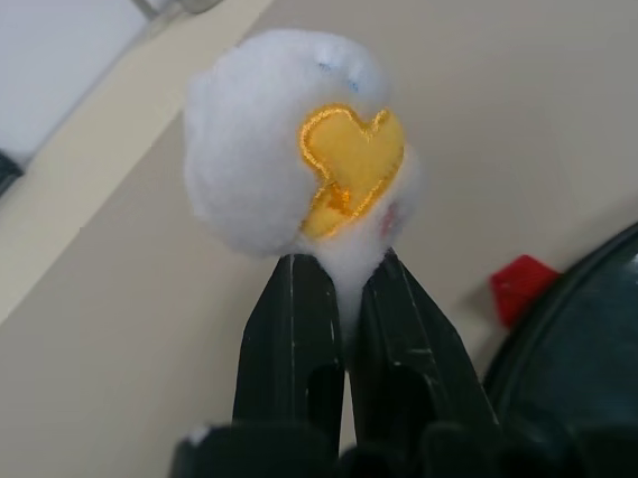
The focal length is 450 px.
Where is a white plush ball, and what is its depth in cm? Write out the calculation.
Position in the image: (295, 170)
Edges: (204, 71), (400, 232)
Span in pixels = sqrt((400 - 204)**2 + (232 - 71)**2) = 254 px
Real span ~ 4.7 cm
Depth = focal length * real span / span in pixels = 450 * 4.7 / 254 = 8.3 cm
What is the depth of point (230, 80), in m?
0.079
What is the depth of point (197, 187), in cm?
8.2
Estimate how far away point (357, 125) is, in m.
0.078
